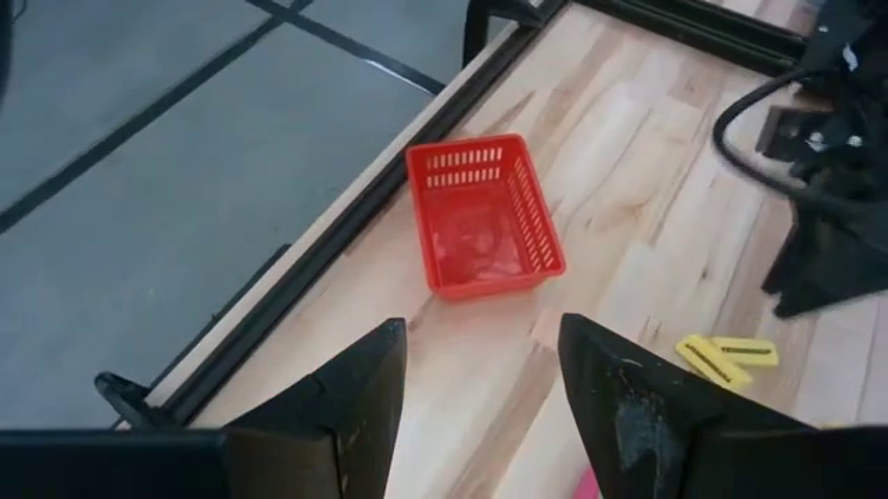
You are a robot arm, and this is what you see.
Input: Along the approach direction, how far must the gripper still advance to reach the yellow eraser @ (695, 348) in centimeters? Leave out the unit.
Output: 24.4
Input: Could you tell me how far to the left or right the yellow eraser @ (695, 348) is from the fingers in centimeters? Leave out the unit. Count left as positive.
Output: -20.7
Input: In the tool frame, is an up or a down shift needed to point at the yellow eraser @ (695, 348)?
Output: down
